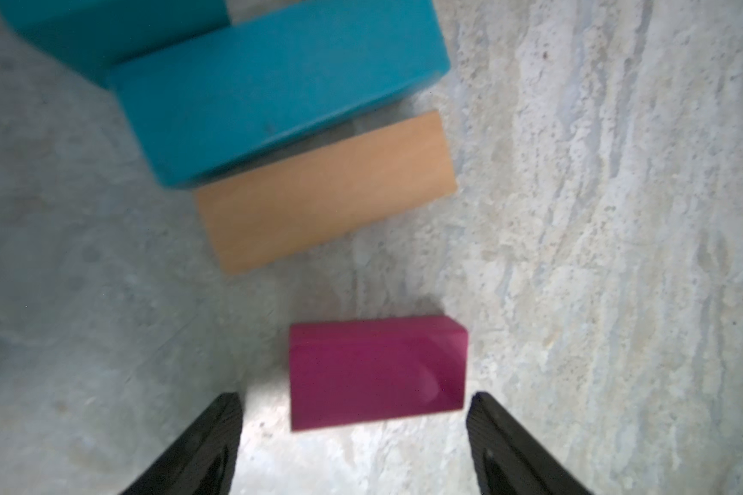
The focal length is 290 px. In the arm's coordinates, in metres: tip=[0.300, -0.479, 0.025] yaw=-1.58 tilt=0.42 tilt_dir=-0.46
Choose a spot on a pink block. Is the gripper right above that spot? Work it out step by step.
Pink block: pixel (369, 369)
Where the gripper would land: (351, 406)
Offset right in the picture ≈ 0.005 m
Offset up in the picture ≈ 0.013 m
Picture right, in the arm's axes = (cos(yaw), sin(yaw)) = (cos(-1.58), sin(-1.58)) = (-0.009, -1.000)
Picture up, in the arm's axes = (-sin(yaw), cos(yaw)) = (1.000, -0.009)
Move = offset right * picture right + offset up * picture up = 0.005 * (-0.009, -1.000) + 0.013 * (1.000, -0.009) = (0.013, -0.005) m
Goal = tip + move = (0.300, -0.479) + (0.013, -0.005) = (0.313, -0.484) m
Distance to move = sqrt(0.013^2 + (-0.005)^2) = 0.014 m
Lined up (within 0.02 m)? 0.014 < 0.02, so yes
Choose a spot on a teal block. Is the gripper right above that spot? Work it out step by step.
Teal block: pixel (369, 52)
Where the gripper would land: (351, 406)
Offset right in the picture ≈ 0.004 m
Offset up in the picture ≈ 0.101 m
Picture right, in the arm's axes = (cos(yaw), sin(yaw)) = (cos(-1.58), sin(-1.58)) = (-0.009, -1.000)
Picture up, in the arm's axes = (-sin(yaw), cos(yaw)) = (1.000, -0.009)
Move = offset right * picture right + offset up * picture up = 0.004 * (-0.009, -1.000) + 0.101 * (1.000, -0.009) = (0.101, -0.005) m
Goal = tip + move = (0.300, -0.479) + (0.101, -0.005) = (0.401, -0.484) m
Distance to move = sqrt(0.101^2 + (-0.005)^2) = 0.101 m
Lined up (within 0.02 m)? 0.101 >= 0.02, so no
